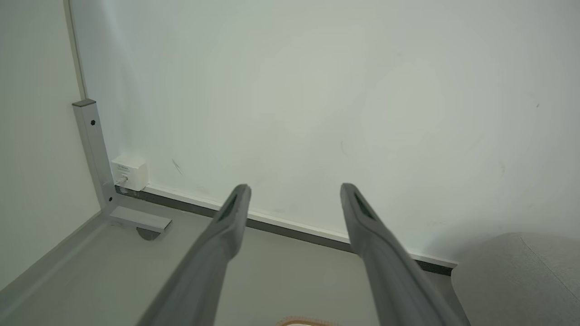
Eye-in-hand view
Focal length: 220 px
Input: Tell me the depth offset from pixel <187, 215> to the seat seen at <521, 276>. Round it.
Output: Looks like -32 centimeters.
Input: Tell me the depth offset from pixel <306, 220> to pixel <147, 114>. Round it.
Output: Looks like -13 centimeters.
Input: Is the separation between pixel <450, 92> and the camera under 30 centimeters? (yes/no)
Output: No
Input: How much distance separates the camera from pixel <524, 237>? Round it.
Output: Around 50 centimeters.
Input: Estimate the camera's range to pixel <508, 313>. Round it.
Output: It's roughly 44 centimeters from the lens.
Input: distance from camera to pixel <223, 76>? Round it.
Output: Roughly 55 centimeters from the viewpoint.
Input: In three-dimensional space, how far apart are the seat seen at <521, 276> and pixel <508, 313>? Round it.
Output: Roughly 8 centimeters in a straight line.
